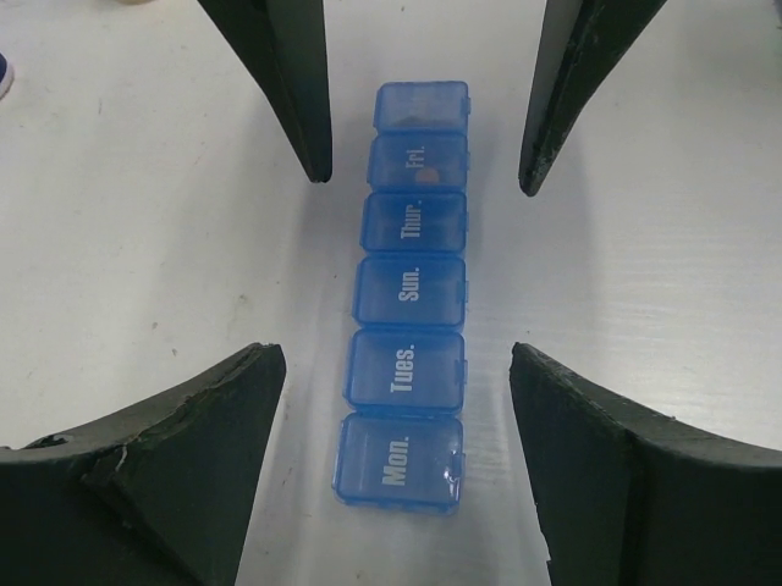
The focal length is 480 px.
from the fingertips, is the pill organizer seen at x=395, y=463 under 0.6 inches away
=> No
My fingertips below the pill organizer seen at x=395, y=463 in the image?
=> No
